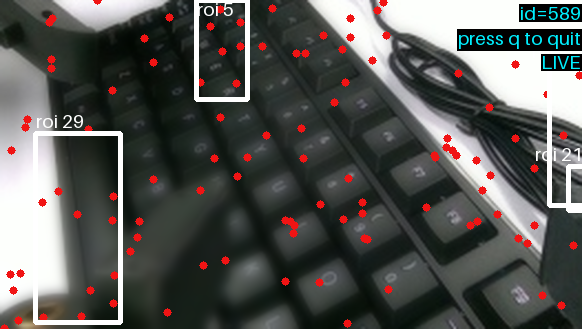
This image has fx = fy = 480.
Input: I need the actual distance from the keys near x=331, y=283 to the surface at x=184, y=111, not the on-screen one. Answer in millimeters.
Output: It's about 100mm.
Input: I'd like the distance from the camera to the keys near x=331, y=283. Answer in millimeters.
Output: 131mm.
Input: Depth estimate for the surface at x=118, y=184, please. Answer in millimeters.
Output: Roughly 183mm.
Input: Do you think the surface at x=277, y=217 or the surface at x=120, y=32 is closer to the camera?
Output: Going with the surface at x=277, y=217.
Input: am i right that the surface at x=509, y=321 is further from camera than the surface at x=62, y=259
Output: no
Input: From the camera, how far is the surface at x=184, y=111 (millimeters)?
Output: Approximately 196mm.
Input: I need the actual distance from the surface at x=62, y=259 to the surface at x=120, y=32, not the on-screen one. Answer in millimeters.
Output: Around 119mm, point to point.
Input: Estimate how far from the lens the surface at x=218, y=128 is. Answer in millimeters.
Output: The camera is 188mm from the surface at x=218, y=128.
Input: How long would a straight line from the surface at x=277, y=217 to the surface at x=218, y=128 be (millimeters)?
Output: Roughly 53mm in a straight line.
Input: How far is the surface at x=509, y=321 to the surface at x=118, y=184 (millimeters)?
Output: About 140mm, straight-line.
